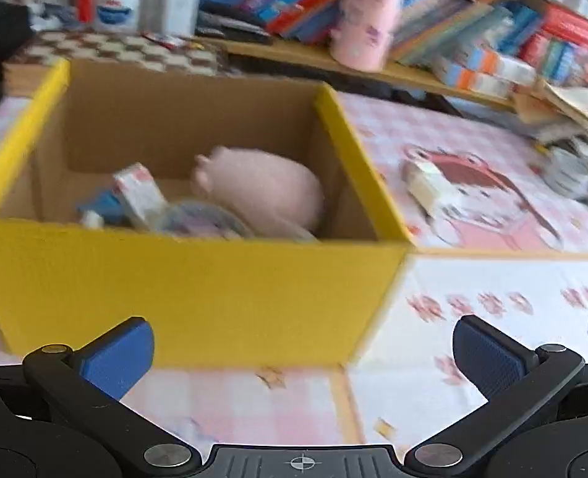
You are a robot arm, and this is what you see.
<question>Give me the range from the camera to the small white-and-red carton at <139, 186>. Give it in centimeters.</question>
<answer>Looks like 35.8 centimeters.</answer>
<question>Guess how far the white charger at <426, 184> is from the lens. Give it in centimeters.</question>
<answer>49.4 centimeters.</answer>
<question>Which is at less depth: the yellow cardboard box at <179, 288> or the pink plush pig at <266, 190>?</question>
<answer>I'd say the yellow cardboard box.</answer>
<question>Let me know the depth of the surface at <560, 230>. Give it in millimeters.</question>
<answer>Somewhere near 540 millimeters.</answer>
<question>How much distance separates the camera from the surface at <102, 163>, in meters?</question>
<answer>It's roughly 0.408 meters from the lens.</answer>
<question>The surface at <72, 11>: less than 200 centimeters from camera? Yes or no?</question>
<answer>Yes</answer>
